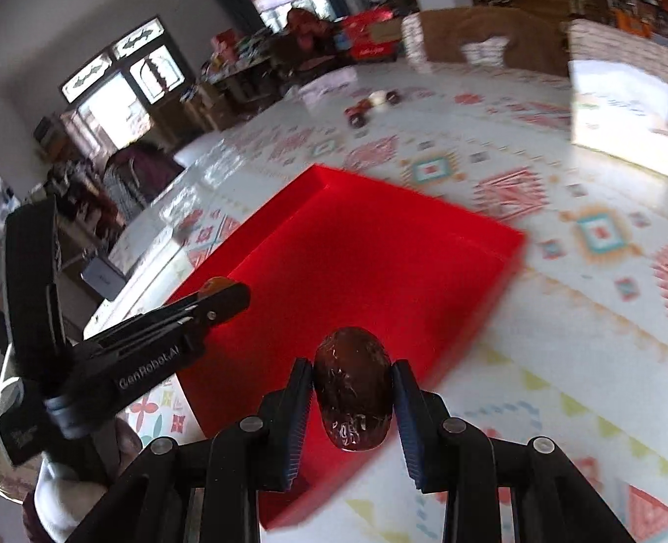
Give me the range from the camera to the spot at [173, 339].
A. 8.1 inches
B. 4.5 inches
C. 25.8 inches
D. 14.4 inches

B.

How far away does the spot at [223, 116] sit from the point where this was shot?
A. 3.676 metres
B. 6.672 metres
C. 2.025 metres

A.

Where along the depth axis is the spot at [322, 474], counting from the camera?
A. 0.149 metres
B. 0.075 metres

A.

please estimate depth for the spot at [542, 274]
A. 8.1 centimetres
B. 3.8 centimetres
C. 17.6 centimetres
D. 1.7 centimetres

C.

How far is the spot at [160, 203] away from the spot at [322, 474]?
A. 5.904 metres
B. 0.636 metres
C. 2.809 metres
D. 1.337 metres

B.

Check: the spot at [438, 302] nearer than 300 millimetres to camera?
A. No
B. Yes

B.

